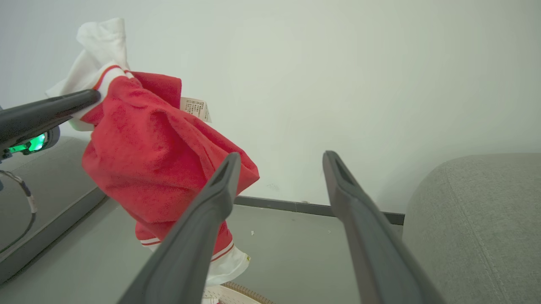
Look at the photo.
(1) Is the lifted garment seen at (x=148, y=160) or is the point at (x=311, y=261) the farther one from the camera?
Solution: The point at (x=311, y=261).
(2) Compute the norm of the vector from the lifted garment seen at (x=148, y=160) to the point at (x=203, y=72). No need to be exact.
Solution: 0.47 metres.
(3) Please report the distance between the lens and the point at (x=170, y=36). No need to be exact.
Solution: 0.51 metres.
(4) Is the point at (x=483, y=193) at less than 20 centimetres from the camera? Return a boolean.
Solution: False
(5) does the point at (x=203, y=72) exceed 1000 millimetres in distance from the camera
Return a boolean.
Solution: False
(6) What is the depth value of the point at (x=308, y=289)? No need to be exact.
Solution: 0.51 metres.
